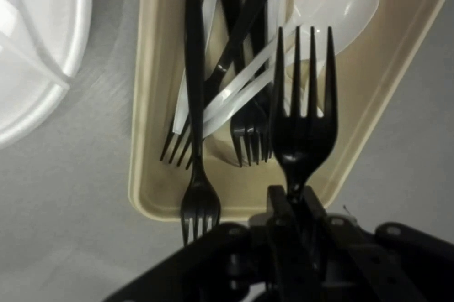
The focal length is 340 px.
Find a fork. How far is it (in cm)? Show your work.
Position in the image: (303, 135)
Opposite edges: (270, 116), (337, 113)
Size in pixels = √((337 − 270)² + (116 − 113)²) = 67 px
Real size ≈ 3.0 cm
Distance = focal length × real size ÷ size in pixels = 340 × 3.0 ÷ 67 = 15.2 cm
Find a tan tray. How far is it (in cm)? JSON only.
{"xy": [374, 60], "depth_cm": 20.2}
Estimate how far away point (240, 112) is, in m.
0.22
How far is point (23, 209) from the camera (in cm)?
25.8
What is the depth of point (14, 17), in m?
0.17
